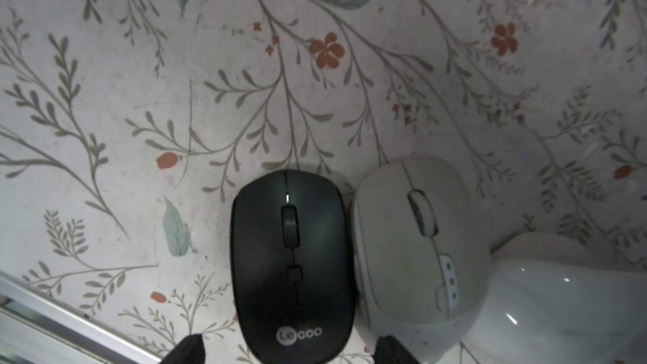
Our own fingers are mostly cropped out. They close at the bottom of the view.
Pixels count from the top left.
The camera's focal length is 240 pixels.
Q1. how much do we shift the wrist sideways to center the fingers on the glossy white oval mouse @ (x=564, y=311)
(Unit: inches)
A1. Best guess: 5.5 in to the right.

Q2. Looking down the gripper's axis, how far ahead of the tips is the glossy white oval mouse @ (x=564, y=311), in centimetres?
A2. Close to 2.9 cm.

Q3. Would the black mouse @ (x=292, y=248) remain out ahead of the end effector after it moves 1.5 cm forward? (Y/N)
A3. Y

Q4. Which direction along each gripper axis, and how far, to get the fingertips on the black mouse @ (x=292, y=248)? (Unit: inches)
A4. Move 0.1 in to the left, 1.0 in up and 1.1 in forward.

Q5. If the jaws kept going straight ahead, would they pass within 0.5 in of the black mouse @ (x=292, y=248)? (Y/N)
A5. N

